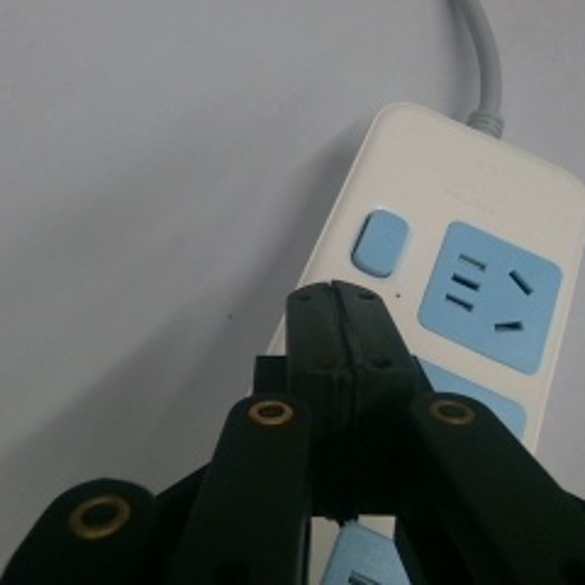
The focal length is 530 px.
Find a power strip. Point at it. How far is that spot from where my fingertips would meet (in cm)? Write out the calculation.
Where the fingertips would meet: pixel (325, 327), depth ≈ 11.4 cm
Power strip: pixel (457, 223), depth ≈ 14.8 cm
Ahead = object depth - fingertip depth = 14.8 - 11.4 = 3.4 cm
Right of the fingertips ≈ 4.0 cm
Down from the fingertips ≈ -2.7 cm
Total distance = sqrt(ahead^2 + right^2 + down^2) = sqrt(3.4^2 + 4.0^2 + (-2.7)^2) = 5.9 cm
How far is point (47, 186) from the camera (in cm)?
16.8
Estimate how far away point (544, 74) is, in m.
0.208
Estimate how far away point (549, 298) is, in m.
0.144
